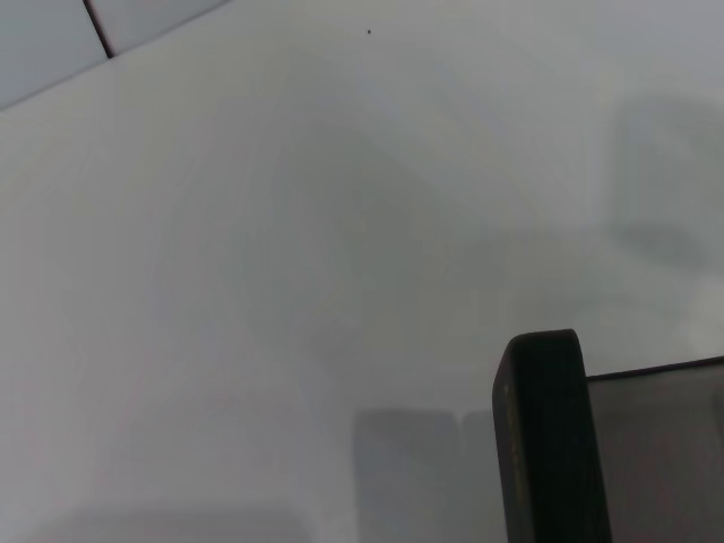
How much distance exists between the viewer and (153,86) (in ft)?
2.028

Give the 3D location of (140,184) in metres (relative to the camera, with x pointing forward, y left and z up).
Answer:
(0.566, 0.175, 0.073)

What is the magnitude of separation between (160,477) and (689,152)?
45.5cm

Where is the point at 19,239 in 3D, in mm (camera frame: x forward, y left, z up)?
(551, 265, 28)

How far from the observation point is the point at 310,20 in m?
0.638

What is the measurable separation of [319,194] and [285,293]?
90 mm

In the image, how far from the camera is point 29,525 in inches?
17.58

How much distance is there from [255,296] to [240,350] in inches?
1.66

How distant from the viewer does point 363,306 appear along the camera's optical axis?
499mm

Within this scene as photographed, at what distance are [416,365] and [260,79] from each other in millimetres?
299

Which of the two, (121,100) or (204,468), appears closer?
(204,468)

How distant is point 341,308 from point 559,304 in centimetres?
15.5

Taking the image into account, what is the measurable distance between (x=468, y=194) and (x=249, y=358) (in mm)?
209

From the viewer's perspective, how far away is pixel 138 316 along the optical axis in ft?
1.671

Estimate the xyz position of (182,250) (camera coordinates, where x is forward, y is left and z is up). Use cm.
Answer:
(53.3, 13.3, 1.9)

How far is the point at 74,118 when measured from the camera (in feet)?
1.994

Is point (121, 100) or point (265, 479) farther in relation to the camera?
point (121, 100)

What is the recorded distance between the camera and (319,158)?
563 mm

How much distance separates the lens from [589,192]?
1.732 feet

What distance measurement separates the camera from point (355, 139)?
569mm
